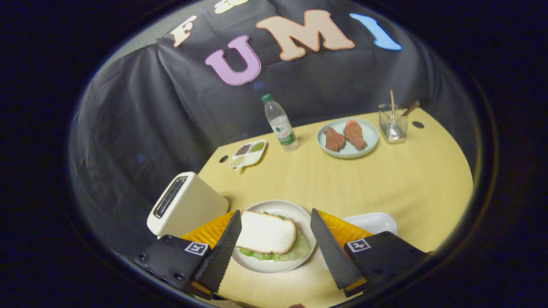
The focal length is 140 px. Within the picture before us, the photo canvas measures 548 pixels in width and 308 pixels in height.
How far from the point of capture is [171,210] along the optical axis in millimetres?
209

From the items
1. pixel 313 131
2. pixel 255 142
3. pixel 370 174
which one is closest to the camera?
pixel 370 174

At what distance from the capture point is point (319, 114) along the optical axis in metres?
0.62

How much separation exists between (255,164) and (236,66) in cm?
53.4

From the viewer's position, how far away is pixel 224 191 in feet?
1.44

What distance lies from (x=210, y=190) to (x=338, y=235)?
33.2 cm

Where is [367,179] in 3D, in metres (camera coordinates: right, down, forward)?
(0.218, 0.055, 0.288)

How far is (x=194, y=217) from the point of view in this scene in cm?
25.6

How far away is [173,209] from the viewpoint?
0.704 feet

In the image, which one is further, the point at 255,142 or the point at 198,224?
the point at 255,142

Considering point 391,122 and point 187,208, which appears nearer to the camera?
point 187,208

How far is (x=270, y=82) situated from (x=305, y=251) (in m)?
0.69

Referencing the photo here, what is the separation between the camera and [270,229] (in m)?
0.24

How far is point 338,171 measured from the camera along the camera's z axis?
1.137 feet

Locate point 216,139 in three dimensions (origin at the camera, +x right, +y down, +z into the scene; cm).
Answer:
(-40.3, -15.2, 85.1)

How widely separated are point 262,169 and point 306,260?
0.35 metres

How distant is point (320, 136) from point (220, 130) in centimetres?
64.1

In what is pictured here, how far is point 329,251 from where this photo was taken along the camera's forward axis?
74 mm

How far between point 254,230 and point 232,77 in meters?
0.71

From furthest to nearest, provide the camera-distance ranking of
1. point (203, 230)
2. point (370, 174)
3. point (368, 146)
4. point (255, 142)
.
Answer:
point (255, 142) > point (368, 146) > point (370, 174) > point (203, 230)

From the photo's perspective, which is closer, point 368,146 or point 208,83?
point 368,146

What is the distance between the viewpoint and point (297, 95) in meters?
0.57

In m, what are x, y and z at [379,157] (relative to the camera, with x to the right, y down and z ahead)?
(0.282, -0.007, 0.318)
